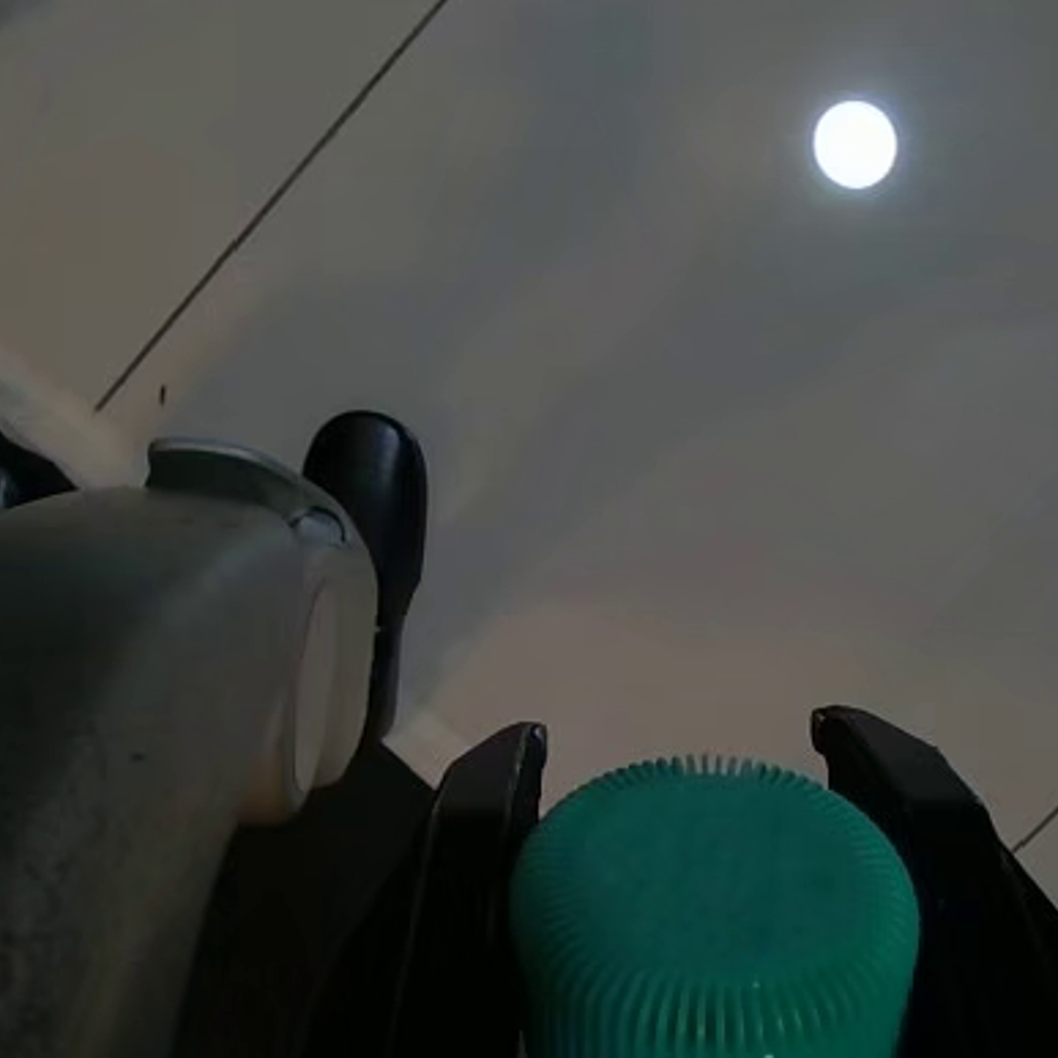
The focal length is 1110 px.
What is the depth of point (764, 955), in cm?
6.7
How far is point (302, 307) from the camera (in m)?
0.595
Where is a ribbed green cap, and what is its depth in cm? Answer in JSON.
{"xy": [714, 966], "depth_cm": 6.6}
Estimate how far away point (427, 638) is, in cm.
62.2
